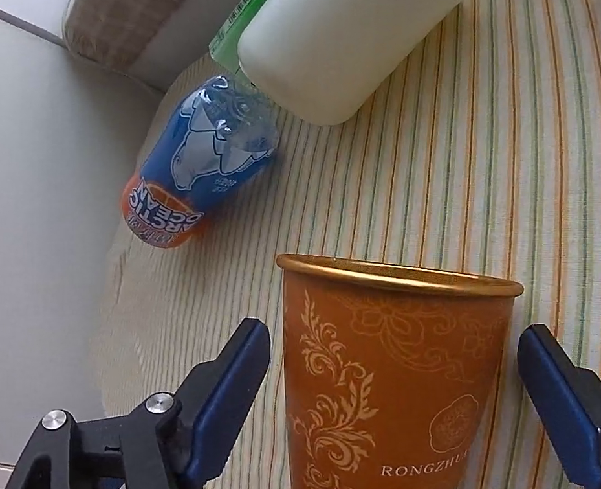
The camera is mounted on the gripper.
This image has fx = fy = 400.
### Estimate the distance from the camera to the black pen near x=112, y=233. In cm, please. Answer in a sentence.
I don't see a black pen.

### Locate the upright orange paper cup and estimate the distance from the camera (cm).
x=396, y=405, 8.5 centimeters

